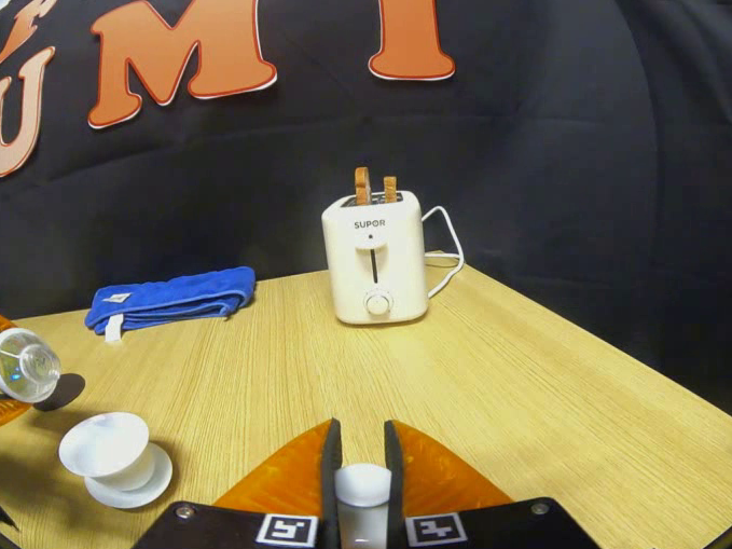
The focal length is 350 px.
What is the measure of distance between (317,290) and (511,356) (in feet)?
1.27

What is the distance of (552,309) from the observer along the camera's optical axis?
72.6 centimetres

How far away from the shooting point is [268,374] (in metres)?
0.36

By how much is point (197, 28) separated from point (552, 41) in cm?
71.3

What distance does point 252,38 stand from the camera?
45.8 cm

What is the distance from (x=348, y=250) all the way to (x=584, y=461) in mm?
359

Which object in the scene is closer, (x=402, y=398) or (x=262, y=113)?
(x=402, y=398)

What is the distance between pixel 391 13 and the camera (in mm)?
472

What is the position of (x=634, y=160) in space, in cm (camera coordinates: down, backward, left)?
(-26.6, -51.7, -55.8)

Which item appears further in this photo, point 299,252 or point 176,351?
point 299,252

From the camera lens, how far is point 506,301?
47.6 cm

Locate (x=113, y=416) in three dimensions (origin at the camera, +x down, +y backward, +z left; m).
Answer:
(0.127, -0.194, 0.195)

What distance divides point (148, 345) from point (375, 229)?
400mm

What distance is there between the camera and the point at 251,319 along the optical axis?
1.737 ft

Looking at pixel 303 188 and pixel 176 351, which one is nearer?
pixel 176 351

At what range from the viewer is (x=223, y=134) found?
54.4cm

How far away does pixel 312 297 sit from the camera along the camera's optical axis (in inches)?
23.72
